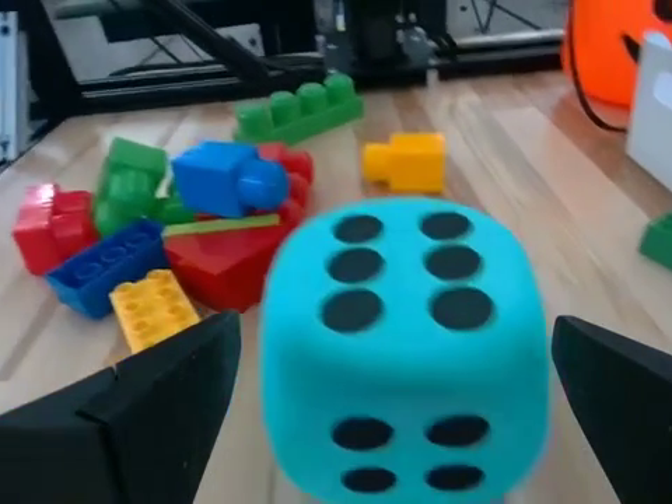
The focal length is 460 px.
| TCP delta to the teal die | Right by 1 millimeter, then down by 5 millimeters, then forward by 0 millimeters. |
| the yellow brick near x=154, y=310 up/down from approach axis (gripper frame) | In the gripper's frame, the vertical correction needed to align with the yellow brick near x=154, y=310 is 46 millimeters down. |
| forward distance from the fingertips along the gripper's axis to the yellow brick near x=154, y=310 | 98 millimeters. |
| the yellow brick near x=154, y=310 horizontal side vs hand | Left. |
